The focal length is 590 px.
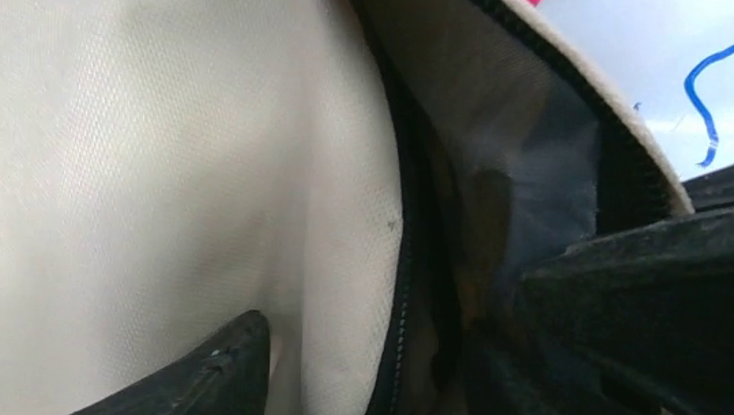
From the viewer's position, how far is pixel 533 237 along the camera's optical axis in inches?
4.07

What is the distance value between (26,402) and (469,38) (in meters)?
0.131

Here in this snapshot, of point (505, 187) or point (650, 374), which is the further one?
point (505, 187)

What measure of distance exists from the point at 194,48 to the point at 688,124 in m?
0.152

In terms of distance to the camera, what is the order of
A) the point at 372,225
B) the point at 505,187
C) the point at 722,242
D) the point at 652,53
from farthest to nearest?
the point at 652,53, the point at 372,225, the point at 505,187, the point at 722,242

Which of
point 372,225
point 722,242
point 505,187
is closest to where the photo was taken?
point 722,242

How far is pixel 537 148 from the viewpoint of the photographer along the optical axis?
101 mm

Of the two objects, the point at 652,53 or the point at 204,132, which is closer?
the point at 204,132

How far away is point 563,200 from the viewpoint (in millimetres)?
100

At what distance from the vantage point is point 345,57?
0.441 feet

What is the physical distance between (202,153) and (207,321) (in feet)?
0.135

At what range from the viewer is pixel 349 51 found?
0.135m

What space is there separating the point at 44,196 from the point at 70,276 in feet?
0.064

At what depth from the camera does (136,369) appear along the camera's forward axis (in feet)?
0.460

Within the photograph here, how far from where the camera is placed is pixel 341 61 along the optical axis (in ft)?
0.441

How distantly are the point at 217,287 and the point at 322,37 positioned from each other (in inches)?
2.53

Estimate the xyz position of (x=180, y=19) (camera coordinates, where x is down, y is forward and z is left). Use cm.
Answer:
(-4.3, 13.8, 4.2)

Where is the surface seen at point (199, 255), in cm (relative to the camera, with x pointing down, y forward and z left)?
(1.2, 14.2, 4.0)

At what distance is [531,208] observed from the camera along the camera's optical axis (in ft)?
0.338

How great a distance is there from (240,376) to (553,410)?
0.201 ft

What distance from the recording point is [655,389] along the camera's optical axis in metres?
0.085

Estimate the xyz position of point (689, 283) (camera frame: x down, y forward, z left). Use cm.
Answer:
(0.9, 7.1, -4.0)

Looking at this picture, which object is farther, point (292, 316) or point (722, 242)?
point (292, 316)
